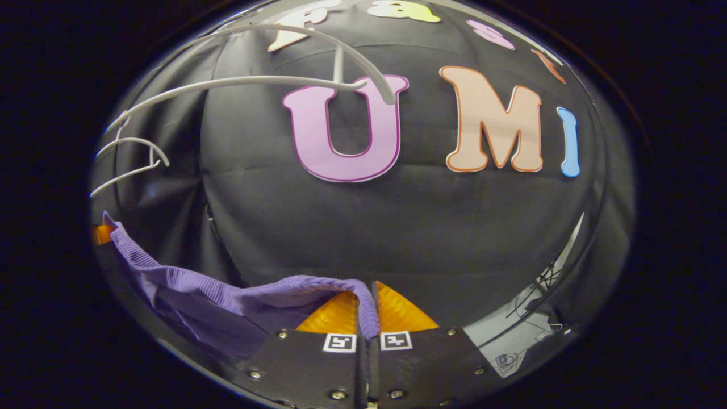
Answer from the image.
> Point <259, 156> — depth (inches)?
Depth: 15.9 in.
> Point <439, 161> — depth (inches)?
Depth: 15.1 in.
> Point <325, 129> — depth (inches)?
Depth: 15.0 in.
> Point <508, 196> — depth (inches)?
Depth: 15.3 in.
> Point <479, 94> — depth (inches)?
Depth: 10.7 in.
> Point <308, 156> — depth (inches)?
Depth: 15.8 in.
